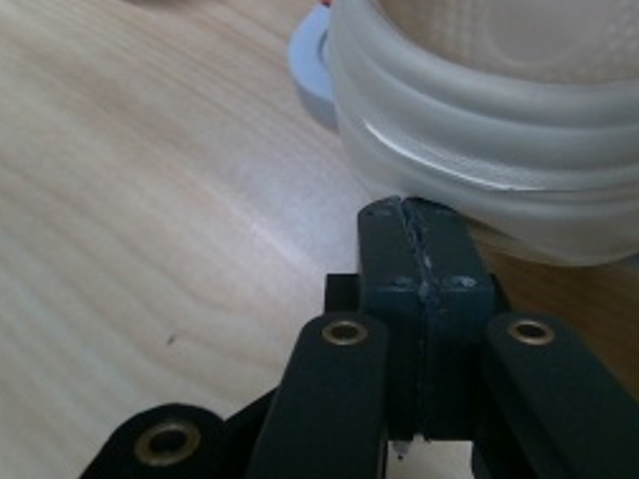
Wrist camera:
[INFO] wooden table in frame: Y
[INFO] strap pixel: strap not visible
